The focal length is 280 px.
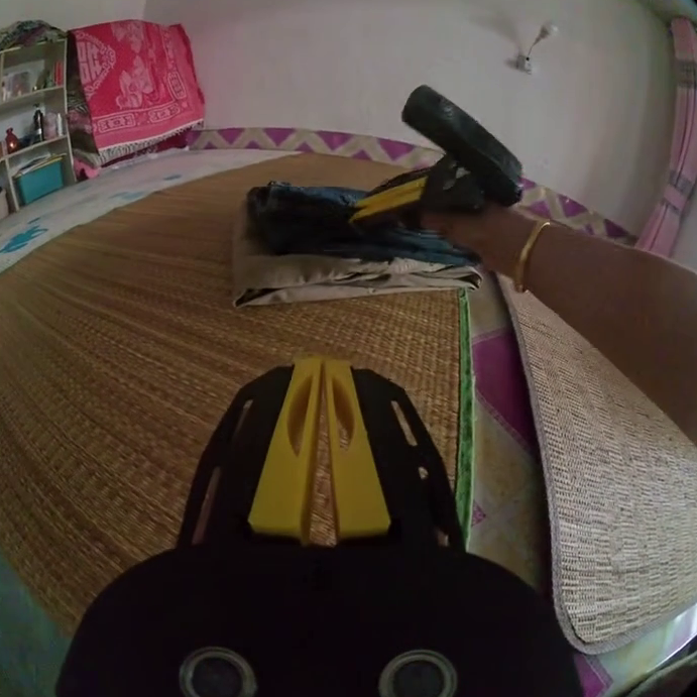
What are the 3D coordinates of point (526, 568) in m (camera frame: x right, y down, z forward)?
(0.192, 0.228, 0.213)

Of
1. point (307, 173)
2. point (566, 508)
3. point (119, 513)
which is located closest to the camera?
point (119, 513)

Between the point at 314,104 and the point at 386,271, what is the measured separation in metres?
1.988

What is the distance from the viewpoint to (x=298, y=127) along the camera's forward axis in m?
1.692

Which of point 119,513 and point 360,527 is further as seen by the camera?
point 119,513

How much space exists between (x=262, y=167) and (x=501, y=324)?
1314 millimetres

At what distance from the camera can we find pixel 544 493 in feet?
0.918

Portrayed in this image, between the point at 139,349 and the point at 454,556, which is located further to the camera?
the point at 139,349

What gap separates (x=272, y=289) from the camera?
38.8 centimetres

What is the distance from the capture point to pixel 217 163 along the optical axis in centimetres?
128.2

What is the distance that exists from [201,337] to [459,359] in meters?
0.353

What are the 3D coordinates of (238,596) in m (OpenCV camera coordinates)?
(-0.020, 0.047, 0.039)

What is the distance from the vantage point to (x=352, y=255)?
0.431 meters

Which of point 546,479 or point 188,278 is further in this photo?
point 188,278

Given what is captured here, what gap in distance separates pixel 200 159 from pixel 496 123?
1928 millimetres

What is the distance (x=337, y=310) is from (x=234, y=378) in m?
0.188

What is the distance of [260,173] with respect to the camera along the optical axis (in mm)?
1106

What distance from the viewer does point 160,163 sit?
1.331m

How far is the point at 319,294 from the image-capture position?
414mm

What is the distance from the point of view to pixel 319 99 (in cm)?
155.7

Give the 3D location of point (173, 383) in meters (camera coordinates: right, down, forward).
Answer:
(-0.191, 0.038, 0.276)

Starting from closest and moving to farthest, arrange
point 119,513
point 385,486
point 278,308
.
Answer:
point 385,486 → point 119,513 → point 278,308

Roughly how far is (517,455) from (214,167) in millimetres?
1637
